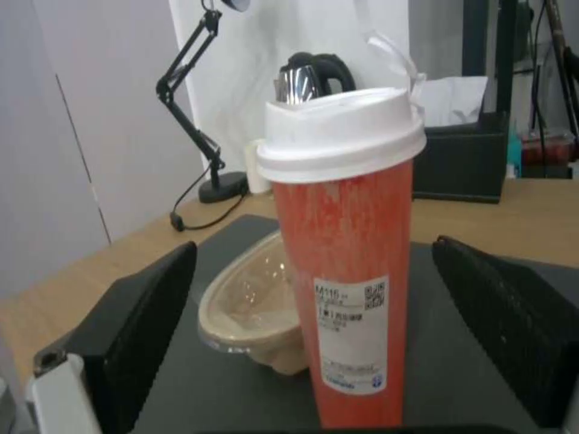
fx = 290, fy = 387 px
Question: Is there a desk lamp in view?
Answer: Yes, a black desk lamp stands in the background.

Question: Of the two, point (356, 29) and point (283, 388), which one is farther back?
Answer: point (356, 29)

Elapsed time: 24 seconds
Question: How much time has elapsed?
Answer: 24 seconds

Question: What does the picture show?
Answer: A tall red cup with a white lid stands between two dark gripper fingers, with a bowl behind it on a table.

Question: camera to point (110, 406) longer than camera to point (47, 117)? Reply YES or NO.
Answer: NO

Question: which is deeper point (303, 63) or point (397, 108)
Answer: point (303, 63)

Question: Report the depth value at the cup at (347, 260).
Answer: around 13.8 cm

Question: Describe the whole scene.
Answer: A red cup with a white lid and a printed label stands on a dark mat, with dark gripper fingers on either side. A pale bowl sits just behind it on the mat. Farther back on the wooden surface are a black lamp, a metallic kettle and a black box with white tissue or paper on top.

